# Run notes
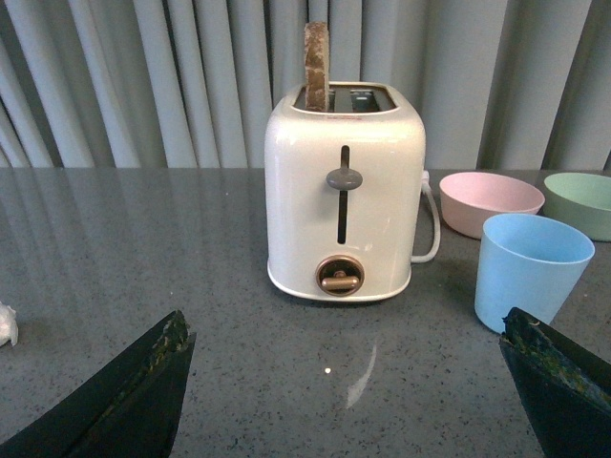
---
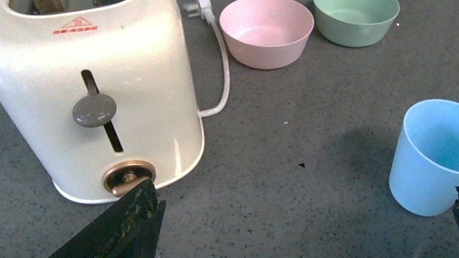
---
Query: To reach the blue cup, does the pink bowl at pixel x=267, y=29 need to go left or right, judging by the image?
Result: right
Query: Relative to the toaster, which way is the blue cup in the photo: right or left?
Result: right
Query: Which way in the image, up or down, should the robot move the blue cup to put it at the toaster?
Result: up
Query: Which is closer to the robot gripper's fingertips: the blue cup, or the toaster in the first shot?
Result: toaster
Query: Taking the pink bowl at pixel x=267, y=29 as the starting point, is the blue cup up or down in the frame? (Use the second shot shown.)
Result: down
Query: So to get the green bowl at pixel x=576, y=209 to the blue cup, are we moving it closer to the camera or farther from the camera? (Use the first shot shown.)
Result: closer
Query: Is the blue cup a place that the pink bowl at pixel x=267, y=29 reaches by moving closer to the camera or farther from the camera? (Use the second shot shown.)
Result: closer
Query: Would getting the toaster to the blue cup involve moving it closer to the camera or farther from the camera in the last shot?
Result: farther
